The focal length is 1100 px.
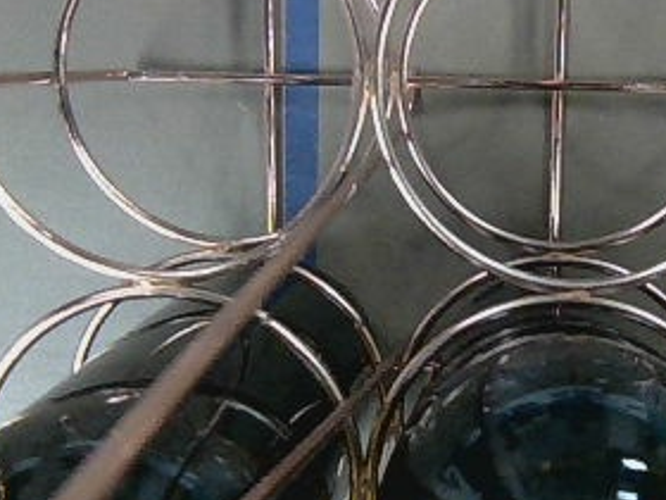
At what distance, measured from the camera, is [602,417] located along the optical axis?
17.7 cm

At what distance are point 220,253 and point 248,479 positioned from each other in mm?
152

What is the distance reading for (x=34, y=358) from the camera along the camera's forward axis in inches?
14.54

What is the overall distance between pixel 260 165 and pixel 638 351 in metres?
0.179

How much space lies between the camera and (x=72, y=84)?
0.356 metres

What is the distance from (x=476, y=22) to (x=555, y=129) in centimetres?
4.0

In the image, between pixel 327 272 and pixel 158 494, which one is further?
pixel 327 272

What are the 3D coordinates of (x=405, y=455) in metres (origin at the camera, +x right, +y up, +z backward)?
(0.013, -0.036, -0.194)

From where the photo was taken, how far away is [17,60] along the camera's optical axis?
0.358 metres

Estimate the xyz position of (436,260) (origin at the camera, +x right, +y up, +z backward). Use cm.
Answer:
(3.2, -0.3, -34.4)

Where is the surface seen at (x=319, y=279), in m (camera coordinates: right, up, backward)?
(-0.003, -0.009, -0.318)

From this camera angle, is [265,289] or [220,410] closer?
[220,410]

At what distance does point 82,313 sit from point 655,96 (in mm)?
185

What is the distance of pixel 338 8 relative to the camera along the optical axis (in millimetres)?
339

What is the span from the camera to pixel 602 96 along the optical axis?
1.077 feet

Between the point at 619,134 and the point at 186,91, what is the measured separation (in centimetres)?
13.3

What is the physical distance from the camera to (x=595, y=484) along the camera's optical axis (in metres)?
0.168

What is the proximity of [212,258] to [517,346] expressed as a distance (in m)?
0.163

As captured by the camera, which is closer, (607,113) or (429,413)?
(429,413)

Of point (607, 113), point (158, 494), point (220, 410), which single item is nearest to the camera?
point (158, 494)

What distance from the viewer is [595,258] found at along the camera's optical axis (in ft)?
1.084

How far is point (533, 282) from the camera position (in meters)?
0.285

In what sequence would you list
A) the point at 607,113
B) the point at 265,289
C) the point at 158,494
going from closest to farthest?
the point at 158,494 → the point at 265,289 → the point at 607,113
